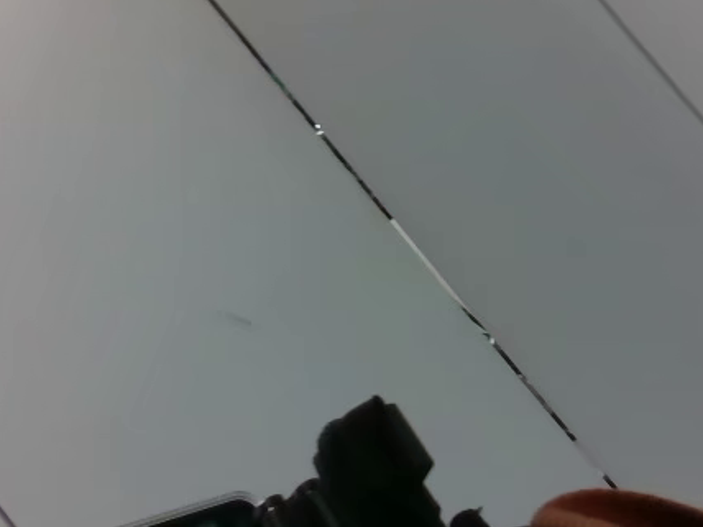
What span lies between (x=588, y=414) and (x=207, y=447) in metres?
0.32

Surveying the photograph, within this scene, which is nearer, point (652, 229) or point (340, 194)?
point (652, 229)

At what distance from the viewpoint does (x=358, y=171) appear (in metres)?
0.90

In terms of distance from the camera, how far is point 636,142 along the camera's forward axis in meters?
0.58

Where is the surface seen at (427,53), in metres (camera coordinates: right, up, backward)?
(0.053, 0.147, -0.697)

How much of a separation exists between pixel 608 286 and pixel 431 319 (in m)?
0.22

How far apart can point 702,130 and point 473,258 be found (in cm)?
31.1

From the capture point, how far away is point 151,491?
2.660 feet

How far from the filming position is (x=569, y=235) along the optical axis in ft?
2.27

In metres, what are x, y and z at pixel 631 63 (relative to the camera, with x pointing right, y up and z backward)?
(0.154, 0.111, -0.544)

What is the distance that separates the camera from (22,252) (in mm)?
845

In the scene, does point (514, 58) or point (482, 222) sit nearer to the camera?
point (514, 58)

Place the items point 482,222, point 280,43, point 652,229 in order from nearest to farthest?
point 652,229 < point 482,222 < point 280,43

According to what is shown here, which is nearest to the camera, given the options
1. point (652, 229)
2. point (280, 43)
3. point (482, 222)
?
point (652, 229)

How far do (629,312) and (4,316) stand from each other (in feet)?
1.63

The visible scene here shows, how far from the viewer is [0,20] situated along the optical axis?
2.932ft

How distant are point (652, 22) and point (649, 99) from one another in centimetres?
4.9

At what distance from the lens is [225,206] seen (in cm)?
88.0

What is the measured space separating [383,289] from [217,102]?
224mm

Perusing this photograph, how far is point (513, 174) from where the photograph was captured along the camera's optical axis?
0.70m

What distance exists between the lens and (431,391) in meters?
0.87

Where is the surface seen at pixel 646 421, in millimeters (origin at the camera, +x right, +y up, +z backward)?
(228, -122, -756)

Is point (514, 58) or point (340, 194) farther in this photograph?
point (340, 194)
